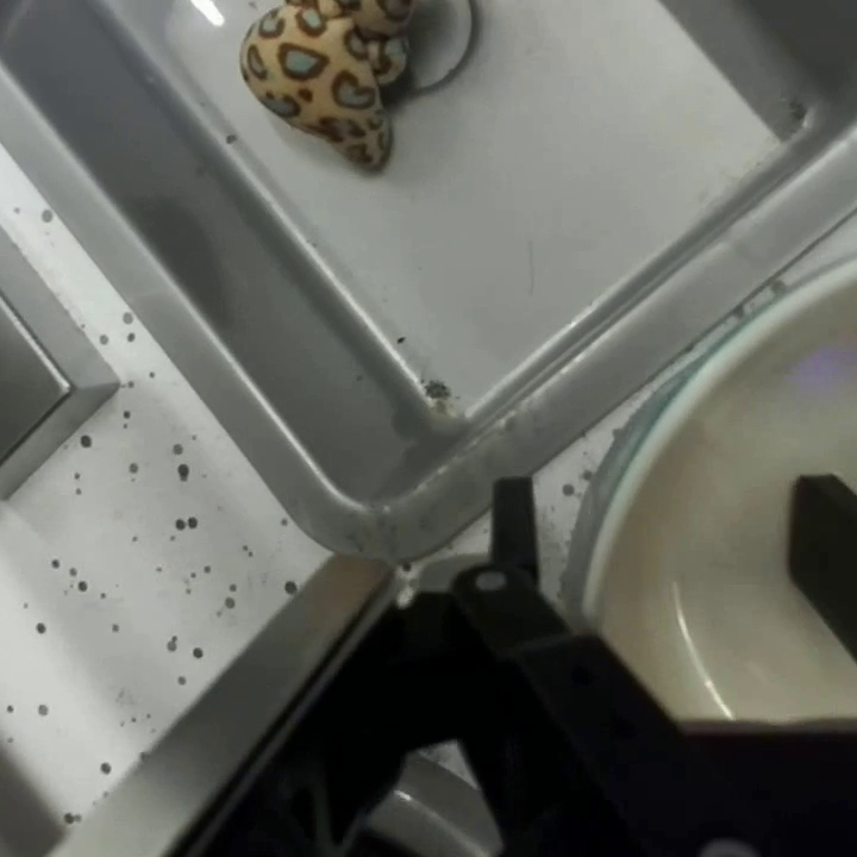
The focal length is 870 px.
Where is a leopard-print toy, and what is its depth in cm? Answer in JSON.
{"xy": [324, 49], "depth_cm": 24.6}
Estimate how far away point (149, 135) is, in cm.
28.8
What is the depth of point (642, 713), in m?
0.089
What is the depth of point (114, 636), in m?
0.245
